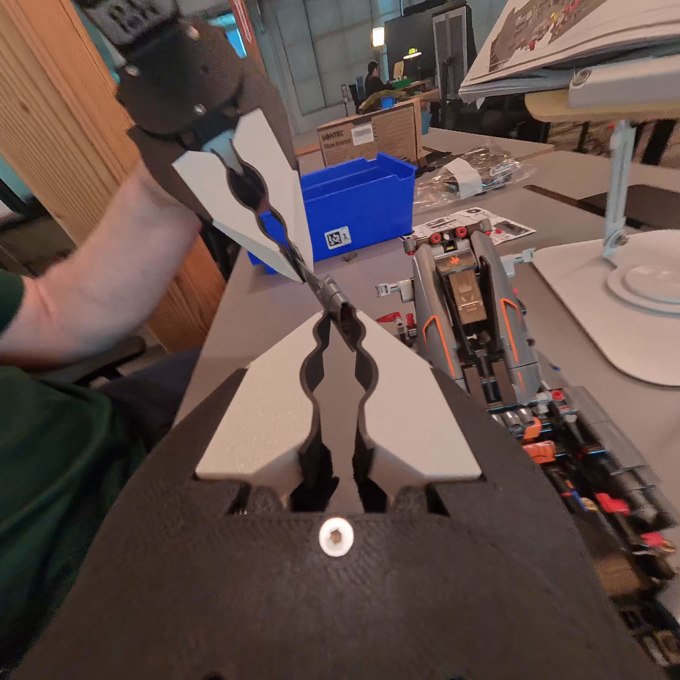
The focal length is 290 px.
the spot at 118,72 observed depth: 165 mm
camera depth of the spot at 181,1: 4272 mm
larger camera distance the spot at 80,343 or the spot at 321,472: the spot at 80,343
depth to the spot at 625,129: 235 mm
the spot at 86,168 or the spot at 617,305 farther away: the spot at 86,168
